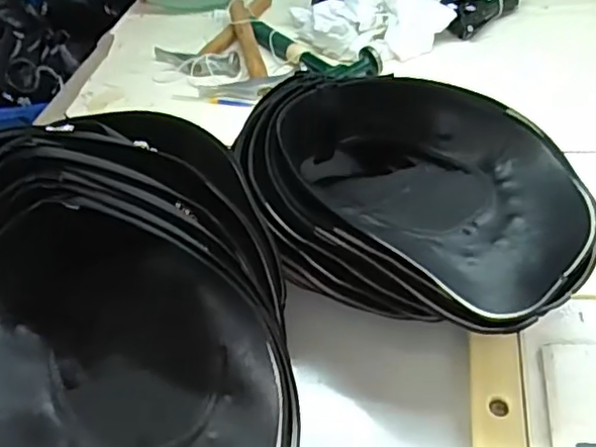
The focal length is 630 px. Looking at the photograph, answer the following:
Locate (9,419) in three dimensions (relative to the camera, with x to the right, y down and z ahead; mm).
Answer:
(-166, 112, 362)

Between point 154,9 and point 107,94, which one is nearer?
point 107,94

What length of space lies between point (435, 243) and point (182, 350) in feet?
0.570

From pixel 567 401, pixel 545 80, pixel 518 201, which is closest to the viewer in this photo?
pixel 567 401

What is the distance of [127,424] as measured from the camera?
0.373 metres

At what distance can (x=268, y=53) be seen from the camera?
0.863m

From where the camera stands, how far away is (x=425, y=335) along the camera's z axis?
0.437m

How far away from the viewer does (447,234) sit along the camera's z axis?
0.405 meters

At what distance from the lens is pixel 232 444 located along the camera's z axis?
0.364 metres

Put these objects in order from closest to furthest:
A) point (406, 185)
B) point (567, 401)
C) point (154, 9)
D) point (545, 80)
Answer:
1. point (567, 401)
2. point (406, 185)
3. point (545, 80)
4. point (154, 9)

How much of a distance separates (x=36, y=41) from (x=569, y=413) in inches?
38.28

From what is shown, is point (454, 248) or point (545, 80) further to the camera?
point (545, 80)

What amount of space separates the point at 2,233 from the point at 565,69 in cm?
71.3

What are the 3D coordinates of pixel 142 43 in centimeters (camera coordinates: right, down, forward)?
(-23.3, -27.0, 94.9)

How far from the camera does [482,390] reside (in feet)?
1.283

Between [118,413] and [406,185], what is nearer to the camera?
[118,413]

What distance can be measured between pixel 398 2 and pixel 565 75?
0.235 meters

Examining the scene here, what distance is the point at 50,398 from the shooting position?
37.5 centimetres

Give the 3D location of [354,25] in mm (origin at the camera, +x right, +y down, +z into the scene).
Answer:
(73, -257, 822)

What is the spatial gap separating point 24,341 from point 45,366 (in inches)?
0.81

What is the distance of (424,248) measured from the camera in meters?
0.393

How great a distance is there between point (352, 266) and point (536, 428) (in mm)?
144

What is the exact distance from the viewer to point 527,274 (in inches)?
14.08
